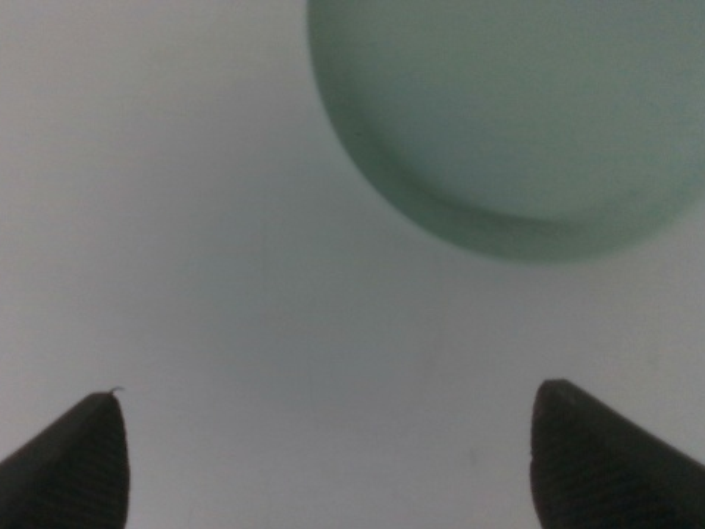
> Left or right: which way must the jaws travel to line up with the green bowl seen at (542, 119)? Tell me briefly.
Right, no doubt.
> how much further forward from the gripper tips to the green bowl
A rough figure will do. Tell me briefly.
18 cm along the approach axis.
